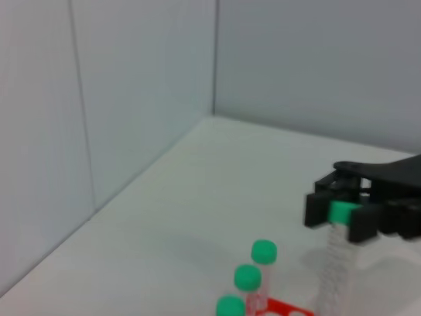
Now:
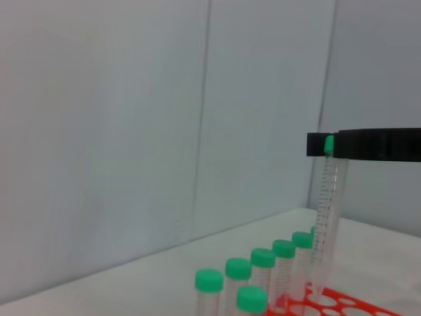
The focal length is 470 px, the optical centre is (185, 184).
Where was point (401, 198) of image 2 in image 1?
[312, 102]
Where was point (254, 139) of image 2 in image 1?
[149, 70]
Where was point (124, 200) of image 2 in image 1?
[1, 215]
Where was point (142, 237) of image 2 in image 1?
[36, 241]
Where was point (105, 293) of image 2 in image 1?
out of view
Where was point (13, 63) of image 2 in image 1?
out of view
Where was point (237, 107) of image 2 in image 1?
[122, 39]
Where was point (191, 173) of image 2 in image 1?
[81, 143]
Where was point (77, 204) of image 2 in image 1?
out of view
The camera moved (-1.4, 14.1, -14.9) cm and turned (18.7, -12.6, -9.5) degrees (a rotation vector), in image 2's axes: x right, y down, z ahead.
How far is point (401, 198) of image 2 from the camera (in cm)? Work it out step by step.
Match in image 1: (312, 102)
Lens distortion: small
Corrected for the turn = (312, 102) rotated by (-18.7, 12.6, 9.5) degrees = (433, 290)
Disparity in y = 290 - 198 = 92 px
Pixels from centre = 290 - 184 = 106 px
Depth = (focal length × move down - pixels from centre × move ahead) / disparity = (470 × 14.1 - 106 × (-14.9)) / 92 = (6627 - (-1579.4)) / 92 = 8206.4 / 92 = 89.2 cm
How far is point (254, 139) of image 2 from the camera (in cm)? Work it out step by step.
Match in image 1: (149, 70)
Lens distortion: small
Corrected for the turn = (149, 70) rotated by (-18.7, 12.6, 9.5) degrees = (259, 230)
Disparity in y = 230 - 139 = 91 px
Pixels from centre = 230 - 184 = 46 px
Depth = (focal length × move down - pixels from centre × move ahead) / disparity = (470 × 14.1 - 46 × (-14.9)) / 91 = (6627 - (-685.4)) / 91 = 7312.4 / 91 = 80.4 cm
